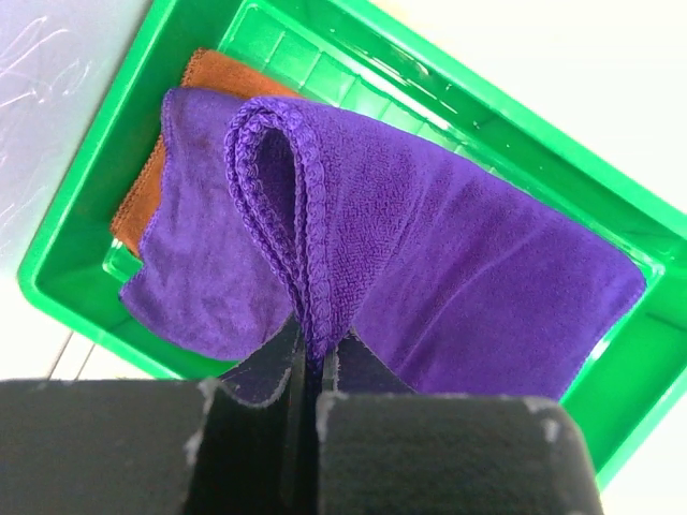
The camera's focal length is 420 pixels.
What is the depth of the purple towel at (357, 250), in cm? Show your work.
Actual size ≈ 27.8 cm
Edge pixels: (161, 206), (626, 310)
Apparent size = √((626 - 161)² + (310 - 206)²) = 476 px
Depth = focal length · actual size / apparent size = 420 · 27.8 / 476 = 24.5 cm
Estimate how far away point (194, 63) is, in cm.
25.6
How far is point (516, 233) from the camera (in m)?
0.222
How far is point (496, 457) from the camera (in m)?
0.030
